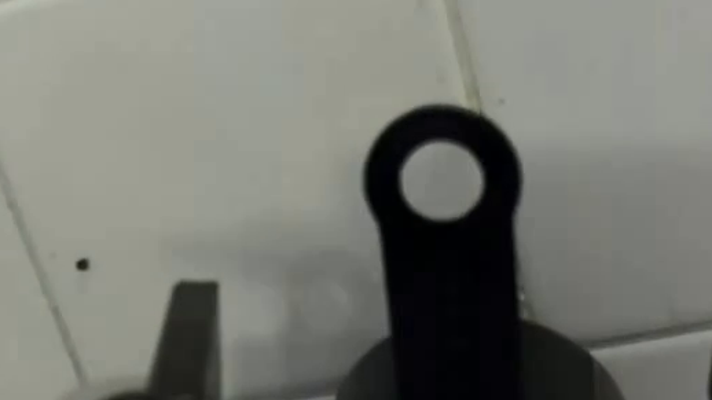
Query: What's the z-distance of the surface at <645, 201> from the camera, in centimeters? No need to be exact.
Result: 22 cm
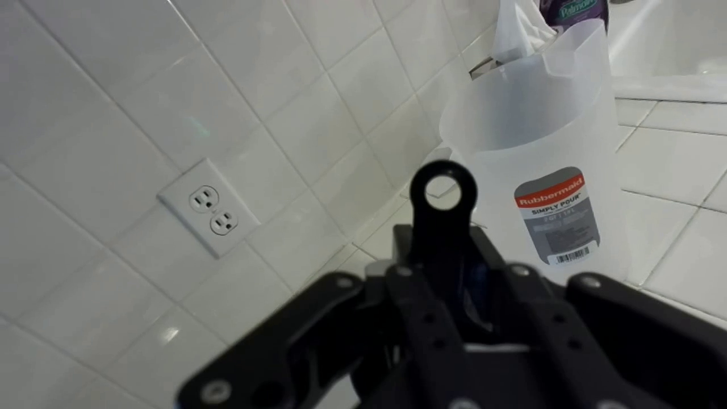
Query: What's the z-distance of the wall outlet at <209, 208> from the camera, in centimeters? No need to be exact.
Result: 51 cm
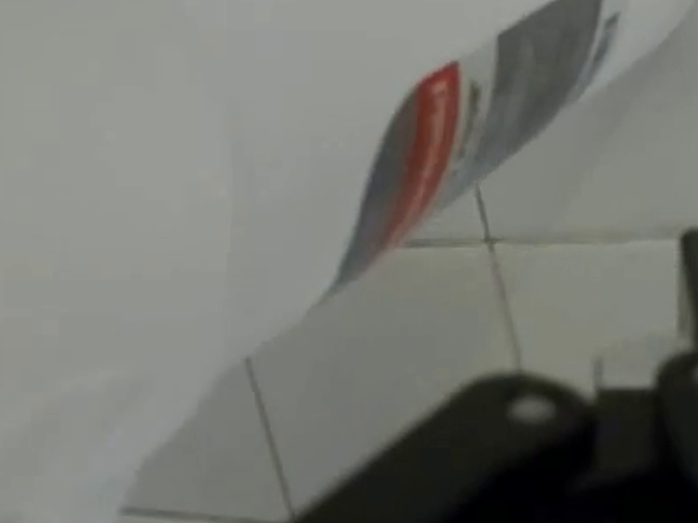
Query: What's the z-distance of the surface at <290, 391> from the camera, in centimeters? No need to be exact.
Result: 48 cm
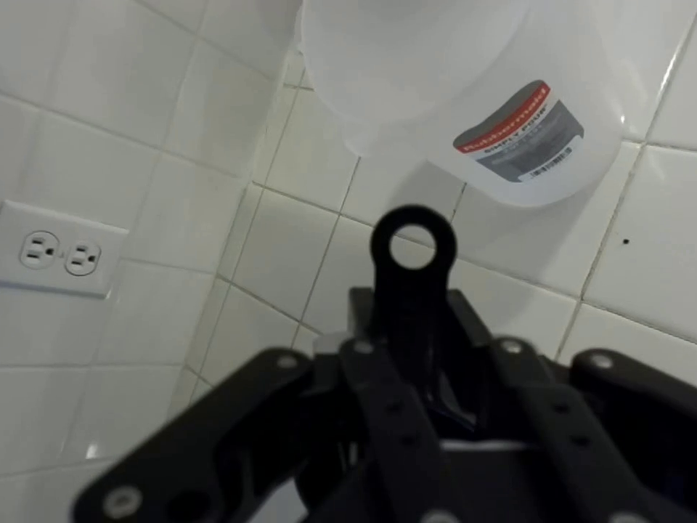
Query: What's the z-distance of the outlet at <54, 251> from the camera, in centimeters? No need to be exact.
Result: 45 cm
